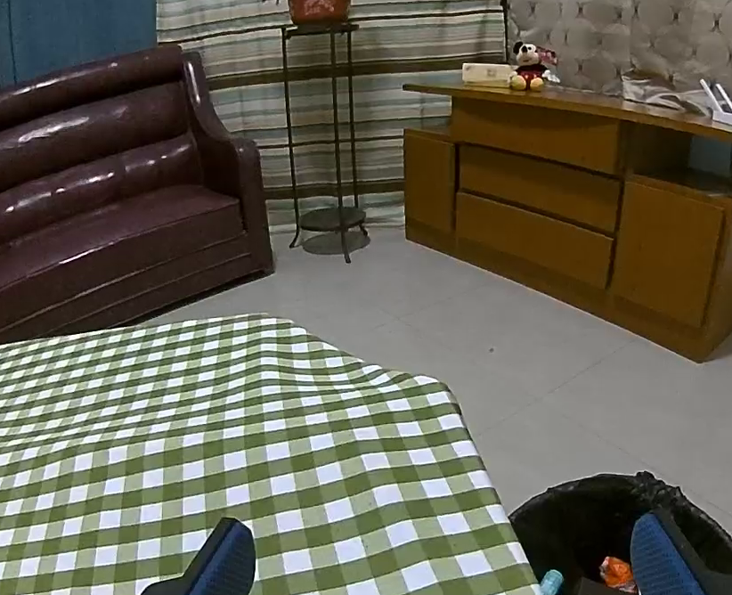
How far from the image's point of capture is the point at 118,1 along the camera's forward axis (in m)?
1.989

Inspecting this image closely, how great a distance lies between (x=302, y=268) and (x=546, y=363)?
41.50 inches

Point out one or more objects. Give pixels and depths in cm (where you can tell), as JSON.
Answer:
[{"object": "plant stand", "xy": [336, 138]}, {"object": "wooden cabinet", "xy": [577, 210], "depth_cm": 156.1}, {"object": "green checked cloth", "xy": [78, 477], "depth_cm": 31.3}, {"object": "dark red sofa", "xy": [34, 210], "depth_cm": 178.4}]

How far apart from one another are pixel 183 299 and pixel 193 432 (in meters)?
1.700

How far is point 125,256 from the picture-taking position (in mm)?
1711

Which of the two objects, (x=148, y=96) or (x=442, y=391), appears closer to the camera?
(x=442, y=391)

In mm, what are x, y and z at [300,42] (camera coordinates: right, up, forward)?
(-289, 1037, 2048)

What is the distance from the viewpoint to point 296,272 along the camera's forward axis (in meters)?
2.102

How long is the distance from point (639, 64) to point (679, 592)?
2.001m

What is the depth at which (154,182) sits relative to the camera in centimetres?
206.9

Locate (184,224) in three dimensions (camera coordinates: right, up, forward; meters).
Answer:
(-0.628, 0.262, 1.820)

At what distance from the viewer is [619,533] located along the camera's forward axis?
1.358 feet

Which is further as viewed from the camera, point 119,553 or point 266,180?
point 266,180

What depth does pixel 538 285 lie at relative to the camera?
179.0 cm

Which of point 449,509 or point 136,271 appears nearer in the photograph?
point 449,509

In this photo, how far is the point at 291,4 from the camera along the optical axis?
1.829 m

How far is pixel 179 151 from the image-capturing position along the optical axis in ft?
6.955

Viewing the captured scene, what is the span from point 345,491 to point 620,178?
139.9cm
